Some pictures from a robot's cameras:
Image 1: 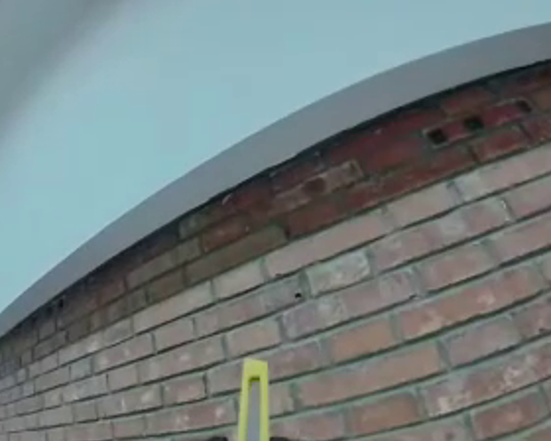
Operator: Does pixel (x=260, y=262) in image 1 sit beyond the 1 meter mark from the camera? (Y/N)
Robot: N.
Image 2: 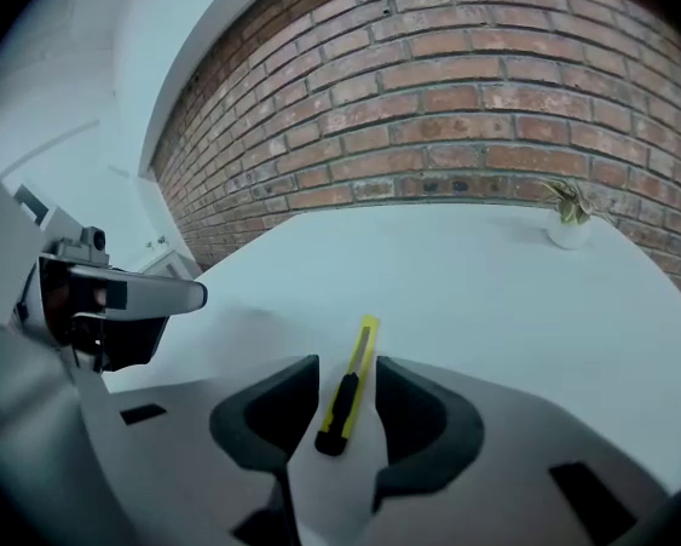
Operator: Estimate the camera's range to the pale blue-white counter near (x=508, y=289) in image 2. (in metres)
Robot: 0.131
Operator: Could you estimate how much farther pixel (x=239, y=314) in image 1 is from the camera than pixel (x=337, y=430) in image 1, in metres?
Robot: 0.150
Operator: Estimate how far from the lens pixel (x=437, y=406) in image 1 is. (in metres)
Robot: 0.342
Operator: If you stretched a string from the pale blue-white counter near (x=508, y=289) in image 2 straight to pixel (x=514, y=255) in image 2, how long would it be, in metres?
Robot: 0.069
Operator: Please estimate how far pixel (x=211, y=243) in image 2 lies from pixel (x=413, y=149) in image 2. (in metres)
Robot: 1.243
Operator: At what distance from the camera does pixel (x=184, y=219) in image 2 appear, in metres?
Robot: 1.140
